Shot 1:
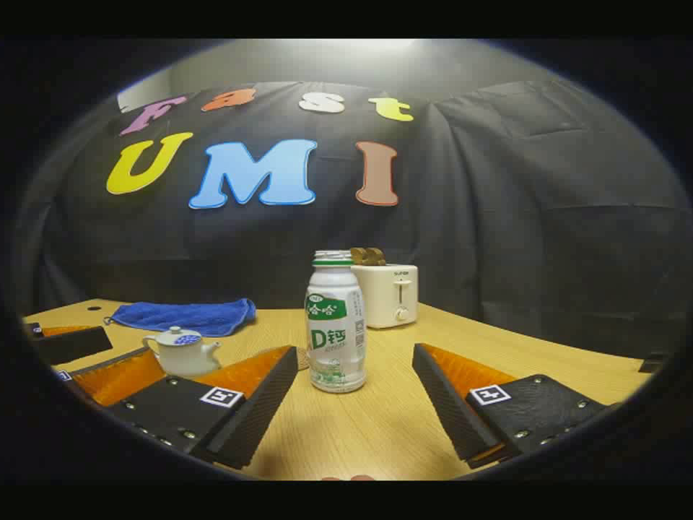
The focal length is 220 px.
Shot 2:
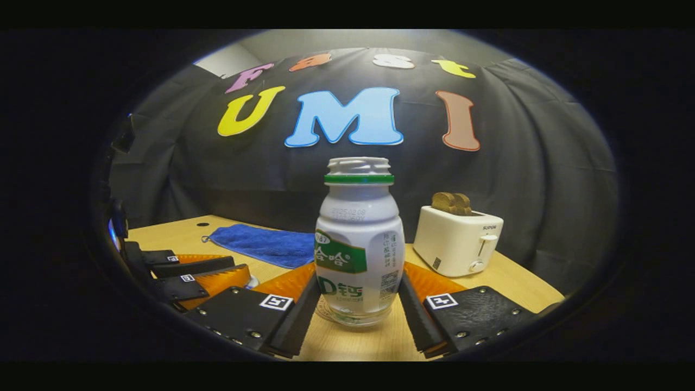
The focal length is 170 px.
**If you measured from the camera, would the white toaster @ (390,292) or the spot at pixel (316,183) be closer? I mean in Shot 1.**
The white toaster @ (390,292).

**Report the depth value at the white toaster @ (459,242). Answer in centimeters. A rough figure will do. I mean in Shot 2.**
About 25 centimetres.

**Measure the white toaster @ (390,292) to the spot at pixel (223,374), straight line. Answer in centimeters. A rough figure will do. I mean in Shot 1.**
About 39 centimetres.

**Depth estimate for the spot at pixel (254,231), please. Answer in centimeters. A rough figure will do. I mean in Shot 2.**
About 44 centimetres.

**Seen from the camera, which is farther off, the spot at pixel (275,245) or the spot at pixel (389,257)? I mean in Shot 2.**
The spot at pixel (275,245).

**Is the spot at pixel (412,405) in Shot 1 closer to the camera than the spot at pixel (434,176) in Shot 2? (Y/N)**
Y.

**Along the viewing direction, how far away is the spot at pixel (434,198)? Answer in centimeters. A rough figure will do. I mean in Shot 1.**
About 69 centimetres.

